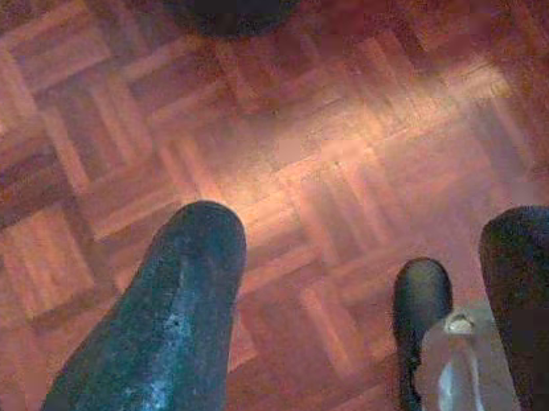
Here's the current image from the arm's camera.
- point column 536, row 156 depth value: 25 inches.
- measured depth of point column 322, row 83: 27 inches.
- depth at point column 99, row 159: 28 inches.
- depth to point column 532, row 103: 25 inches.
